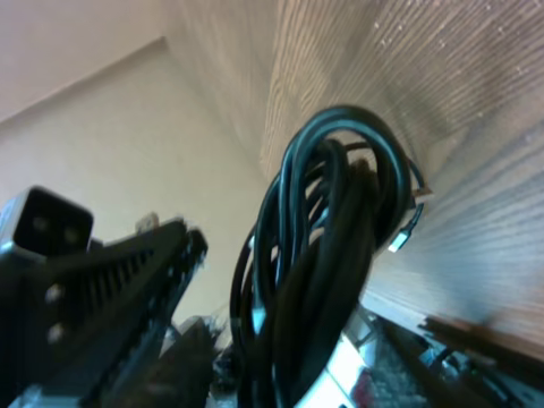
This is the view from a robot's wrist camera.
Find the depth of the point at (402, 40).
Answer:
about 20.3 cm
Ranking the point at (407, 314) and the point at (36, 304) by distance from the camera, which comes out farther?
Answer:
the point at (407, 314)
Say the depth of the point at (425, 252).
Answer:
about 36.1 cm
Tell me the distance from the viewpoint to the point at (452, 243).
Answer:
about 30.0 cm
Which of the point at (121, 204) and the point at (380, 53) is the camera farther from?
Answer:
the point at (121, 204)
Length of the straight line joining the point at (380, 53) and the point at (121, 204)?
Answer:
about 80.2 cm
